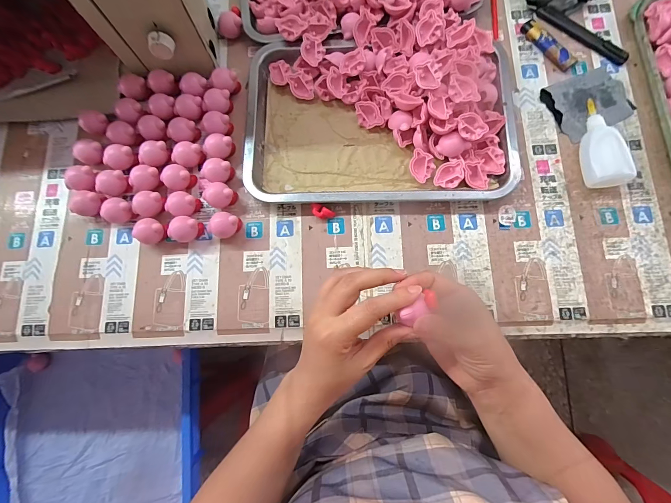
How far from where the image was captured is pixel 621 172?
348 mm

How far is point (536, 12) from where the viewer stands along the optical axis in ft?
1.351

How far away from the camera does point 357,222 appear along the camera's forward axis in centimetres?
37.7

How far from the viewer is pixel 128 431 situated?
60.6 centimetres

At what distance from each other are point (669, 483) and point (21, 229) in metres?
1.572

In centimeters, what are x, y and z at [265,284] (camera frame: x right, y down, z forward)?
(-8.0, 3.7, 36.7)

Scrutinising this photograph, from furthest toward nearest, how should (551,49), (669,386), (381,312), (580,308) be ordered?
1. (669,386)
2. (551,49)
3. (580,308)
4. (381,312)

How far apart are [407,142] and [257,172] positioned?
0.180 meters

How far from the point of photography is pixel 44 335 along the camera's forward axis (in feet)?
1.187

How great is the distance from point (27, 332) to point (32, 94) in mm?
292

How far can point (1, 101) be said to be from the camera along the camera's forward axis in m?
0.402

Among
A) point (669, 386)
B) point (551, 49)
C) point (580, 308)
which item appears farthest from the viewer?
point (669, 386)

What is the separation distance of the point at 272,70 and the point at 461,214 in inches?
11.57

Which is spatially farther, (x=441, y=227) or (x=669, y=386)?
(x=669, y=386)

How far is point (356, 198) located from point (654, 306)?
0.338 meters

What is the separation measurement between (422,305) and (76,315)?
14.95 inches

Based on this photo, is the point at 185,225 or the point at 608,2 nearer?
the point at 185,225

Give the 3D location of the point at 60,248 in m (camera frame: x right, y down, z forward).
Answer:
(-0.327, -0.004, 0.383)

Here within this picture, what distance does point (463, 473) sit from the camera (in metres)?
0.269

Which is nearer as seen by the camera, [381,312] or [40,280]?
[381,312]

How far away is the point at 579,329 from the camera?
0.346 metres

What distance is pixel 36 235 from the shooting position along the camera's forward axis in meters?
0.383

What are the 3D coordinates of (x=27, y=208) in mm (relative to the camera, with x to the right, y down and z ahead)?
(-371, -52, 388)
